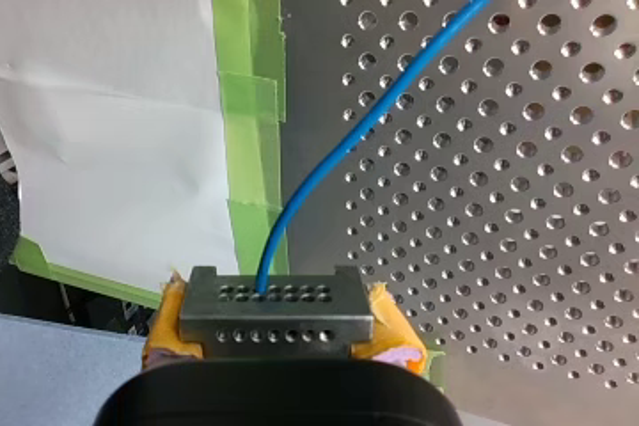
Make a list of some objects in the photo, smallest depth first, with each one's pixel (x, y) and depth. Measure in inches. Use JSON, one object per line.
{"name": "green masking tape", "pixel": [249, 39], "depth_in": 11.6}
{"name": "green masking tape", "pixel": [27, 256], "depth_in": 22.3}

